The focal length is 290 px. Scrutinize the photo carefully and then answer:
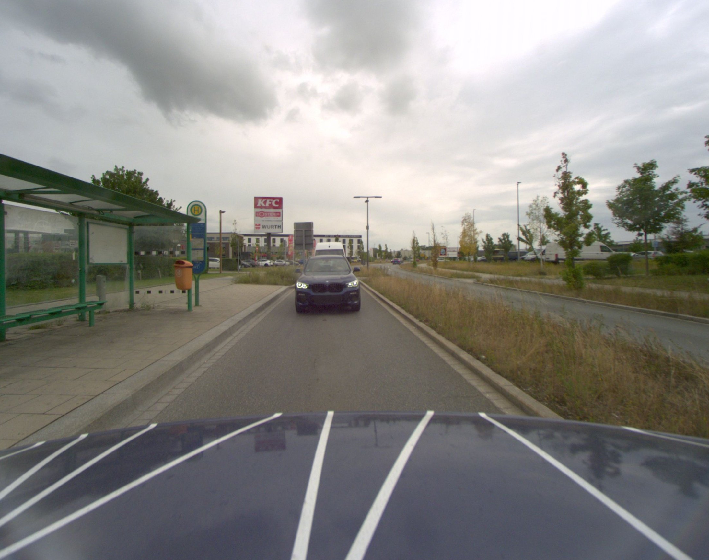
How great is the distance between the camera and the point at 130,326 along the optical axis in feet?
19.8

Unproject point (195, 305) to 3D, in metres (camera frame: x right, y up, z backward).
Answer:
(-4.98, -0.79, -8.84)

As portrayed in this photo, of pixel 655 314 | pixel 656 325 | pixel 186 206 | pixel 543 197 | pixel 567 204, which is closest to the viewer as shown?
pixel 186 206

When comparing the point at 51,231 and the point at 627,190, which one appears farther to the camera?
the point at 627,190

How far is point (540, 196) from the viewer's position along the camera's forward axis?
26.1m

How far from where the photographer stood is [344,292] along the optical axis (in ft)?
26.5

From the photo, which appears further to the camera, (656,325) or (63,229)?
(656,325)

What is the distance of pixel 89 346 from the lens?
4.63 m

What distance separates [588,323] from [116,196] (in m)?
22.2

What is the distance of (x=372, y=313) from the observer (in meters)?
8.76

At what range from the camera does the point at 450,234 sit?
168 feet

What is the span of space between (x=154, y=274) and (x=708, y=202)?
27895mm

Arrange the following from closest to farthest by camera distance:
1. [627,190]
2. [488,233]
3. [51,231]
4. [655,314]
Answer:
[51,231] → [655,314] → [627,190] → [488,233]

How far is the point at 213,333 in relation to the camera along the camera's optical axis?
590cm

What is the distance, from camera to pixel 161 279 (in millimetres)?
17732

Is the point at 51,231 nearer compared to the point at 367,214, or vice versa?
the point at 51,231

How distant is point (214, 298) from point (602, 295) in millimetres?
15272

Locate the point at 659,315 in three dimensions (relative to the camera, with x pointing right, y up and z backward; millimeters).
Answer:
(8459, -963, -9055)

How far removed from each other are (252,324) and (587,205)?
14.2 m

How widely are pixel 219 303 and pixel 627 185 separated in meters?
22.2

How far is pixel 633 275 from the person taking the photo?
778 inches

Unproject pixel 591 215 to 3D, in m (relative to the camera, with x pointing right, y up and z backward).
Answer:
(9.61, 2.66, -12.81)

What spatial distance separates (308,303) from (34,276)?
11399mm
